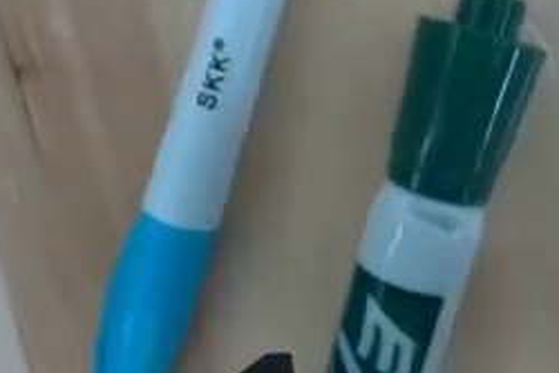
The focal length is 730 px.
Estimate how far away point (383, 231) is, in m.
0.103
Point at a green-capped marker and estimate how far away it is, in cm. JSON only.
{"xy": [472, 70], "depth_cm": 9.5}
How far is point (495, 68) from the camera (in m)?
0.095
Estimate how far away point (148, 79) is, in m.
0.119
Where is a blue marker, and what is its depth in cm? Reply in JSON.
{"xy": [159, 271], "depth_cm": 11.6}
